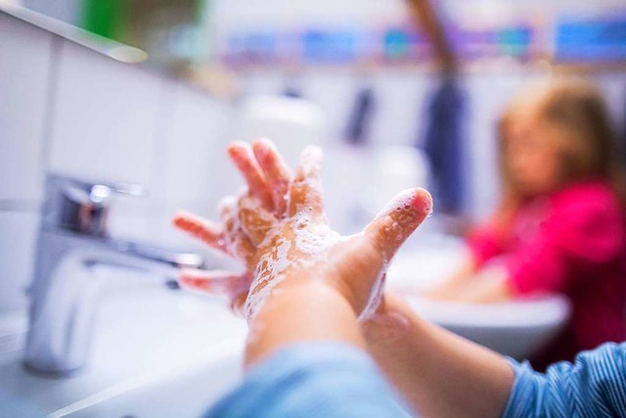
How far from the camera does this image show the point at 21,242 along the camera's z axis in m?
0.49

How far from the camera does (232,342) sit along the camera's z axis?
0.51 meters

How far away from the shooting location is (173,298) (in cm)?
65

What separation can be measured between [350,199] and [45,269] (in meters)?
0.96

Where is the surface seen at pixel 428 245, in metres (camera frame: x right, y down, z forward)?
(0.33, 0.10, 1.40)

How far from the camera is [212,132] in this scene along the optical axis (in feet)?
2.70

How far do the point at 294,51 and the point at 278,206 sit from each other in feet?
5.63

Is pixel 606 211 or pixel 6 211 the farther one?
pixel 606 211

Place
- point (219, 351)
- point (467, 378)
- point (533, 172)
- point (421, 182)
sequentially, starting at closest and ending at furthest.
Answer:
point (467, 378), point (219, 351), point (533, 172), point (421, 182)

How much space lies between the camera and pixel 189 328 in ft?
1.81

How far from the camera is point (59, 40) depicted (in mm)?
502

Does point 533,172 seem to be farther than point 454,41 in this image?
No

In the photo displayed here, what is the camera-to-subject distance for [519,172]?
1.12 metres

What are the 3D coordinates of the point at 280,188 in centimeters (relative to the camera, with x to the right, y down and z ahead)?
(-2, -1, 35)

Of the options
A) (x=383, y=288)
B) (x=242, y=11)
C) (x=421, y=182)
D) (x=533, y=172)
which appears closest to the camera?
(x=383, y=288)

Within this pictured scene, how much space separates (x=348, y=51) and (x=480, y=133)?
0.59m

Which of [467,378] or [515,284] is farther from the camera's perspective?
[515,284]

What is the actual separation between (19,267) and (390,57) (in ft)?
5.32

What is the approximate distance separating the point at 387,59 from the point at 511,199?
85 cm

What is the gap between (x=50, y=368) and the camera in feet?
1.32

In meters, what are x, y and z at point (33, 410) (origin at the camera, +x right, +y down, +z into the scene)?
(-0.19, 0.14, 0.34)

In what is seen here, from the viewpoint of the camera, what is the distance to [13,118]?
1.49 ft

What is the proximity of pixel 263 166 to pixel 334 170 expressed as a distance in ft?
3.25
